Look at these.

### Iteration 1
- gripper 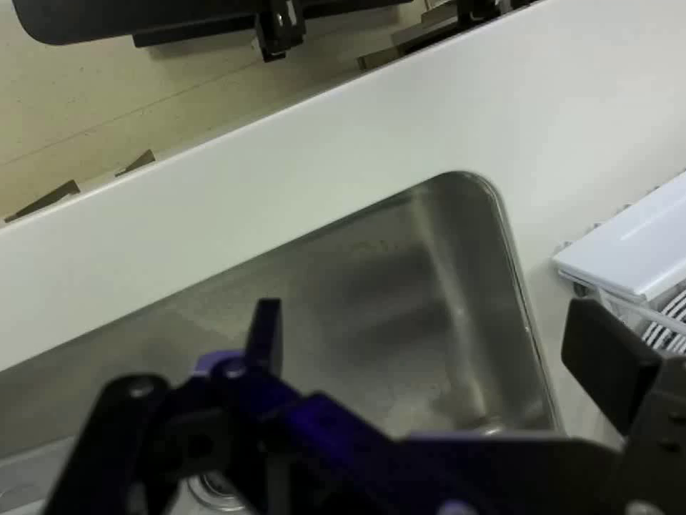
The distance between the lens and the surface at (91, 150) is 52.2 in.
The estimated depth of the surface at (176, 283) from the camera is 16.8 in.
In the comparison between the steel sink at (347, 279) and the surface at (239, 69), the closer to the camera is the steel sink at (347, 279).
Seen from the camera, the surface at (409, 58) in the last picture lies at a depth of 16.8 in.
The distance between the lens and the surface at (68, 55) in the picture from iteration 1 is 49.7 in.

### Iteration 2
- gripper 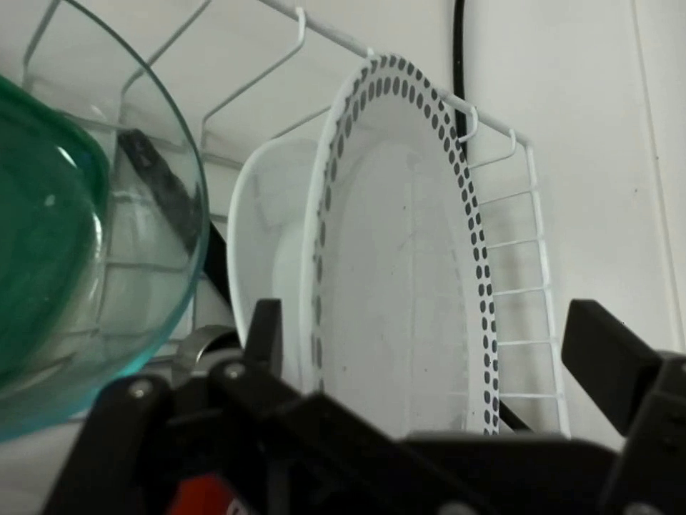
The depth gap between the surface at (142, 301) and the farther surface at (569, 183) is 6.7 in.
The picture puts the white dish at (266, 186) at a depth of 9.4 in.
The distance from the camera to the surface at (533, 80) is 17.7 in.

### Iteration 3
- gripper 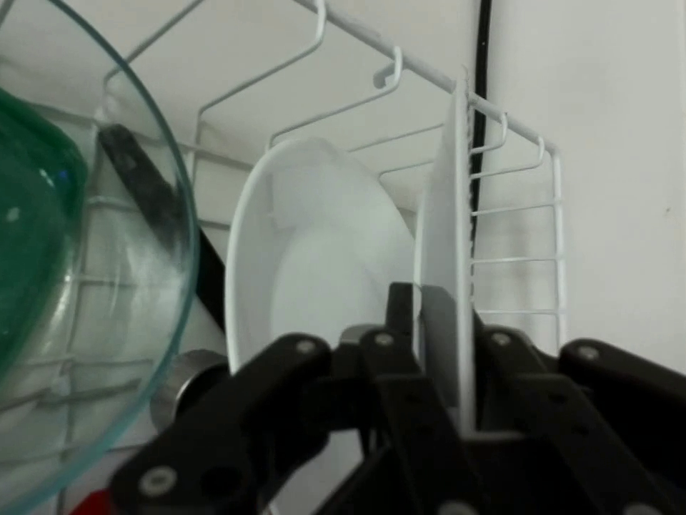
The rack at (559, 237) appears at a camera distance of 13.8 in.
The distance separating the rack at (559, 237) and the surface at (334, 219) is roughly 6.5 in.

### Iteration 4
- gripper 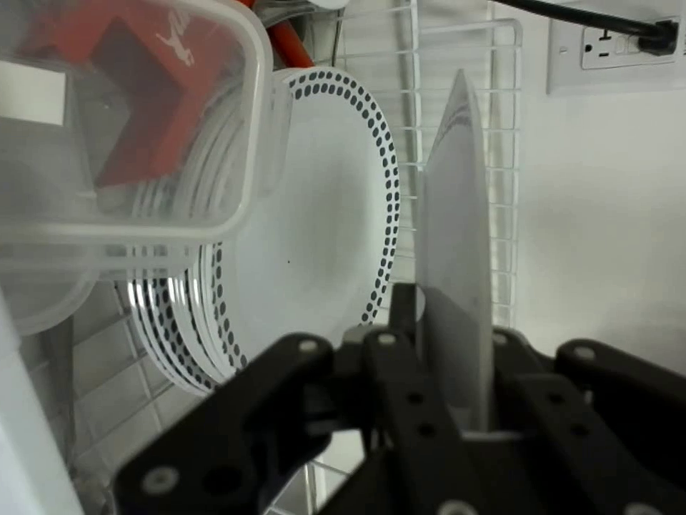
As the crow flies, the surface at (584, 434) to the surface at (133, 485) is 2.9 in.
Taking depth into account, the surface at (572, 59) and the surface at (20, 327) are 19.1 in apart.
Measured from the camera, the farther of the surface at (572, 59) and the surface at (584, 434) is the surface at (572, 59).

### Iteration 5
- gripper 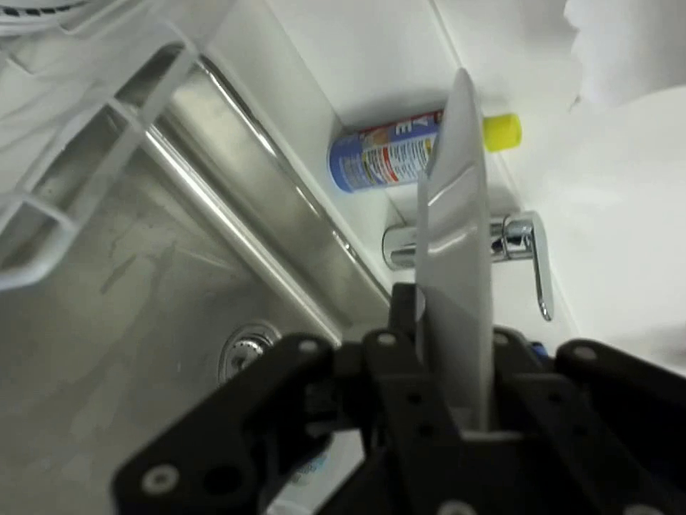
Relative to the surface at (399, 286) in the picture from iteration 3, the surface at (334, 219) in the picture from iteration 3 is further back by 4.3 in.
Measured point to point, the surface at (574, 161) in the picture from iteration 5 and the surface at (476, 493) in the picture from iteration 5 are 22.3 in apart.
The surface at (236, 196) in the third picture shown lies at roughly 10.1 in from the camera.
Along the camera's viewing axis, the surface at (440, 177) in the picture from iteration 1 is 18.6 in out.
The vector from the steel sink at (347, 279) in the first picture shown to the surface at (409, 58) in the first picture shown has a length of 9.3 in.
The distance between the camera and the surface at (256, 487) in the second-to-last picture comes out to 3.5 in.
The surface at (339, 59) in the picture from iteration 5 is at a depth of 20.7 in.
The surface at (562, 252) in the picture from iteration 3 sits 13.6 in from the camera.
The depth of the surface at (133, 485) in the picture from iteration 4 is 3.2 in.
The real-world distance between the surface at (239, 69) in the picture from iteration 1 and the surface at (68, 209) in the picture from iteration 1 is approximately 41.7 in.
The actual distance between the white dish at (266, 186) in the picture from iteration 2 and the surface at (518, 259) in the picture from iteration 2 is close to 9.8 in.
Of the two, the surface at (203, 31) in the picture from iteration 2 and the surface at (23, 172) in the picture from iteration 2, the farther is the surface at (203, 31) in the picture from iteration 2.
